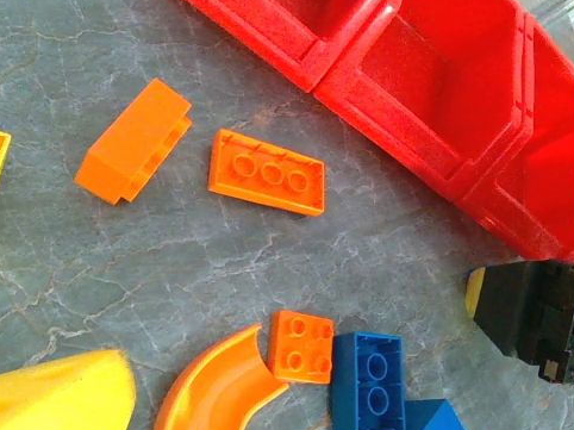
- If you push the orange arch sideways from its left side, as seen from the camera, does it move toward the gripper or away from the gripper?
- toward the gripper
- If the gripper pulled the orange arch sideways toward itself, which way would the orange arch slide, left or right, from the camera's view?
- right
